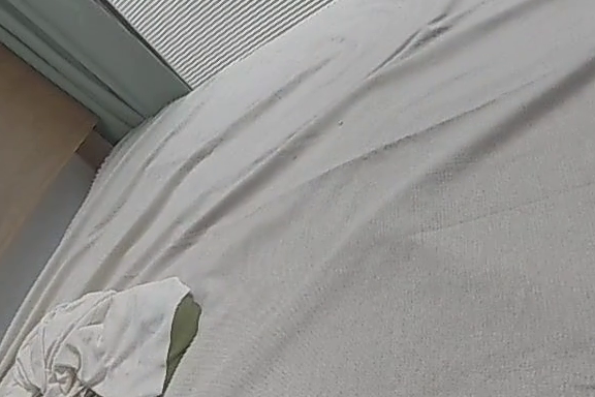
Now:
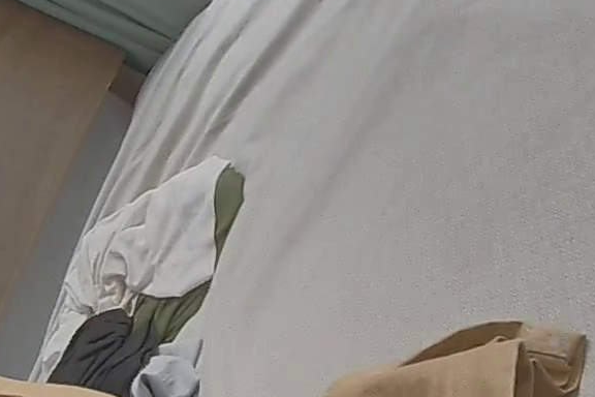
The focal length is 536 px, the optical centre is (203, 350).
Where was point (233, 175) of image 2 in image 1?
[192, 304]
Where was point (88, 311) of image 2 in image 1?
[37, 393]
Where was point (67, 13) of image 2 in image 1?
[51, 71]
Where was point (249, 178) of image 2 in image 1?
[206, 312]
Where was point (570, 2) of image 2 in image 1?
[496, 266]
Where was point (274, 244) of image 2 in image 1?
[221, 387]
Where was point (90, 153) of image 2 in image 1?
[46, 211]
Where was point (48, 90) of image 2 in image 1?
[18, 142]
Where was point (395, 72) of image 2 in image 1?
[347, 269]
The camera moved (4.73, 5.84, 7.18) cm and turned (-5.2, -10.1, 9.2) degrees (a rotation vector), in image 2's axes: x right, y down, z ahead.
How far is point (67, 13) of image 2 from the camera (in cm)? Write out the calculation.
Match in image 1: (51, 71)
Lens distortion: too large to triangulate
Depth by eye ≈ 119.5 cm
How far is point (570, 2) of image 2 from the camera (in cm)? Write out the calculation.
Match in image 1: (496, 266)
Lens distortion: too large to triangulate
Depth by eye ≈ 20.9 cm
